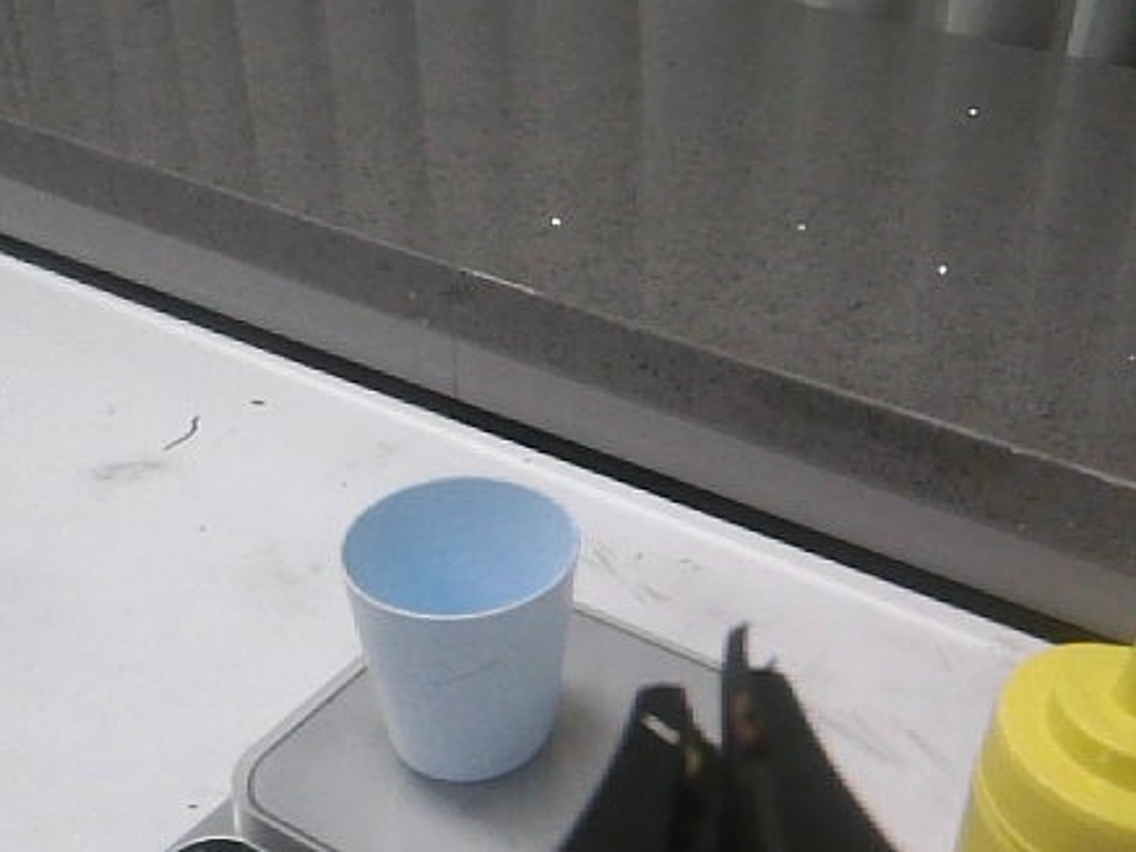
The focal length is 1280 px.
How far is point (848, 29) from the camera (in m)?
1.095
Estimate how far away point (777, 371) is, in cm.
57.6
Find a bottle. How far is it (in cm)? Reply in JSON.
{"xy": [1121, 785], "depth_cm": 27.6}
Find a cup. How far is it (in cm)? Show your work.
Location: (454, 564)
Opposite edges: (431, 775), (470, 478)
Span in pixels = sqrt((470 - 431)^2 + (775 - 478)^2) = 300 px
Physical span ≈ 9.9 cm
Distance from the camera = focal length * physical span / span in pixels = 1280 * 9.9 / 300 = 42.2 cm
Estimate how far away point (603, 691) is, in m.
0.470
